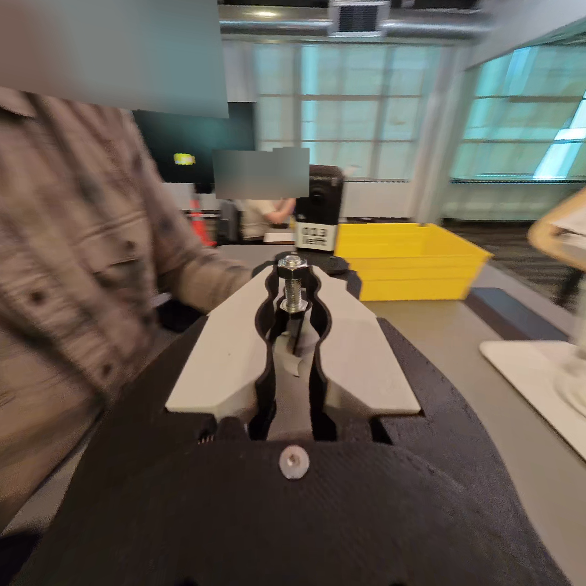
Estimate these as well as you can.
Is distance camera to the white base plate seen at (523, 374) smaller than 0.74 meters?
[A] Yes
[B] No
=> A
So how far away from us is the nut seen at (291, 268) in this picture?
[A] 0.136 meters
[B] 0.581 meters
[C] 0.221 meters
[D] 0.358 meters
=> A
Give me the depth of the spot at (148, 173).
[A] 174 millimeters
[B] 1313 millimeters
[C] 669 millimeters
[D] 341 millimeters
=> D
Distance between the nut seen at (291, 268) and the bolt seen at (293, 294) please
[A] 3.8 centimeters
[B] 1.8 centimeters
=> B
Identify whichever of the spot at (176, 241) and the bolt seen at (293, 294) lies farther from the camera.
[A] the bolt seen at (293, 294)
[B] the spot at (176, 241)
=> B
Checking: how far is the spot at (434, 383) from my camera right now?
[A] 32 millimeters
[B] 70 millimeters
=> B
